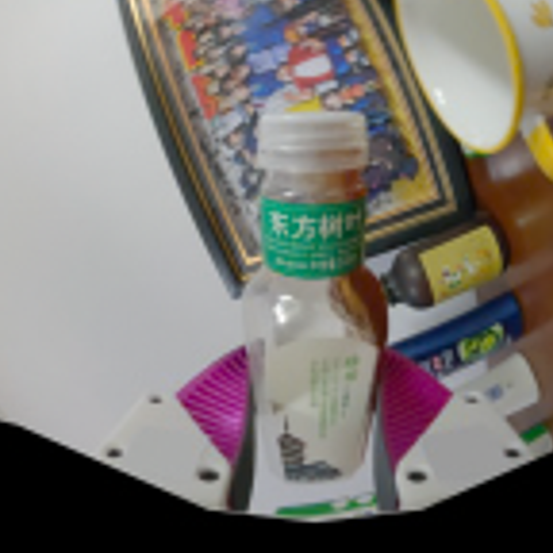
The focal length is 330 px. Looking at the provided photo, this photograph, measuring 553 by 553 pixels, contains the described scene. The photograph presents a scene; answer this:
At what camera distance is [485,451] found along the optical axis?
0.216 ft

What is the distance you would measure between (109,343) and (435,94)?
688 millimetres

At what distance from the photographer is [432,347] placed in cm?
33.9

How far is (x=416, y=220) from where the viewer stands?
0.368 meters

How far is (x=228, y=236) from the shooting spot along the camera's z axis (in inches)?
17.50

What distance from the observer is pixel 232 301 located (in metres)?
0.538

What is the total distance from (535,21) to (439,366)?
0.351m

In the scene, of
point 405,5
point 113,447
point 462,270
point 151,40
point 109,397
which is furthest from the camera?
point 109,397

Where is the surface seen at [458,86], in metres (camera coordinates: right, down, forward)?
(0.093, -0.095, 0.133)

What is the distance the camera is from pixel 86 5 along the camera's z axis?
0.370 meters

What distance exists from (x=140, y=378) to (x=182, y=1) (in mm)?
677

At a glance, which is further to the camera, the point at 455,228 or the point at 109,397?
the point at 109,397

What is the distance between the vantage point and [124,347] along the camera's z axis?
2.023 ft

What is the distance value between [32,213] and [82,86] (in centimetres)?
27.9

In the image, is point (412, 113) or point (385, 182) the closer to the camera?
point (412, 113)

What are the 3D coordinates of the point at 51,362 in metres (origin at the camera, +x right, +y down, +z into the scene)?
(-0.590, 0.255, 0.701)

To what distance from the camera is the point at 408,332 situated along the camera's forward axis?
51.0 cm
